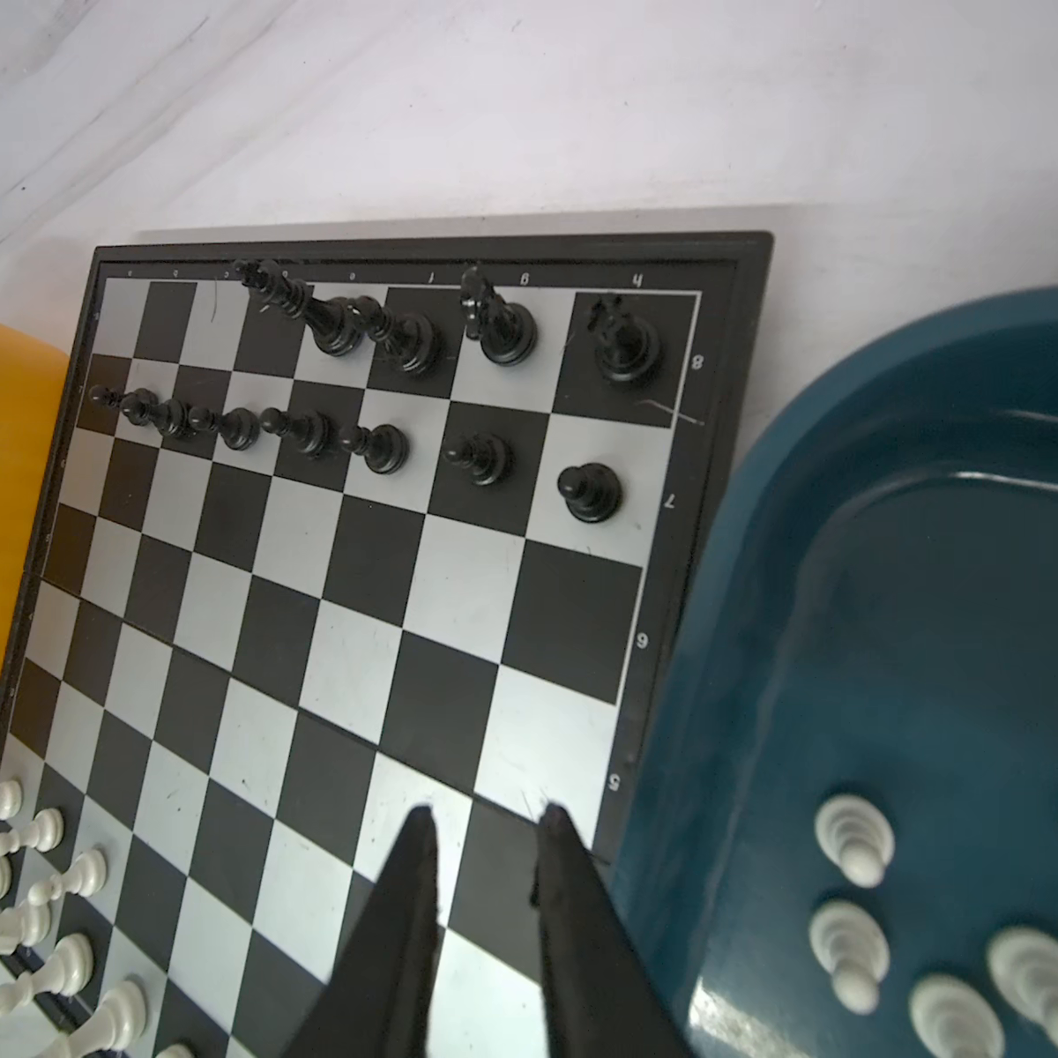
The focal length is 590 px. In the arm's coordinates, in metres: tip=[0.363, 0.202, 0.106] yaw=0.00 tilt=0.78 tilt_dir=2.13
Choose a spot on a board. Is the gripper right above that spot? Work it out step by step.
Board: at (311, 644)
Where the gripper would land: (600, 745)
Offset right in the picture ≈ -0.102 m
Offset up in the picture ≈ 0.023 m
Picture right, in the arm's axes = (cos(yaw), sin(yaw)) = (cos(0.00), sin(0.00)) = (1.000, 0.000)
Picture up, in the arm's axes = (-sin(yaw), cos(yaw)) = (0.000, 1.000)
Move = offset right × picture right + offset up × picture up = -0.102 × (1.000, 0.000) + 0.023 × (0.000, 1.000) = (-0.102, 0.023) m
New position = tip + move = (0.363, 0.202) + (-0.102, 0.023) = (0.261, 0.225) m
Distance to move = √((-0.102)² + 0.023²) = 0.105 m
Lined up (within 0.02 m)? 0.105 ≥ 0.02, so no
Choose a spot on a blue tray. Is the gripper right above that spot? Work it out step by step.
Blue tray: at (1023, 589)
Where the gripper would land: (600, 745)
Offset right in the picture ≈ 0.096 m
Offset up in the picture ≈ 0.038 m
Picture right, in the arm's axes = (cos(yaw), sin(yaw)) = (cos(0.00), sin(0.00)) = (1.000, 0.000)
Picture up, in the arm's axes = (-sin(yaw), cos(yaw)) = (0.000, 1.000)
Move = offset right × picture right + offset up × picture up = 0.096 × (1.000, 0.000) + 0.038 × (0.000, 1.000) = (0.096, 0.038) m
New position = tip + move = (0.363, 0.202) + (0.096, 0.038) = (0.459, 0.240) m
Distance to move = √(0.096² + 0.038²) = 0.103 m
Lined up (within 0.02 m)? 0.103 ≥ 0.02, so no
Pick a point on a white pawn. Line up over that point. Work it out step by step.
White pawn: at (1040, 975)
Where the gripper would land: (600, 745)
Offset right in the picture ≈ 0.088 m
Offset up in the picture ≈ -0.035 m
Picture right, in the arm's axes = (cos(yaw), sin(yaw)) = (cos(0.00), sin(0.00)) = (1.000, 0.000)
Picture up, in the arm's axes = (-sin(yaw), cos(yaw)) = (0.000, 1.000)
Move = offset right × picture right + offset up × picture up = 0.088 × (1.000, 0.000) + (-0.035) × (0.000, 1.000) = (0.088, -0.035) m
New position = tip + move = (0.363, 0.202) + (0.088, -0.035) = (0.451, 0.167) m
Distance to move = √(0.088² + (-0.035)²) = 0.095 m
Already lined up (within 0.02 m)? 0.095 ≥ 0.02, so no
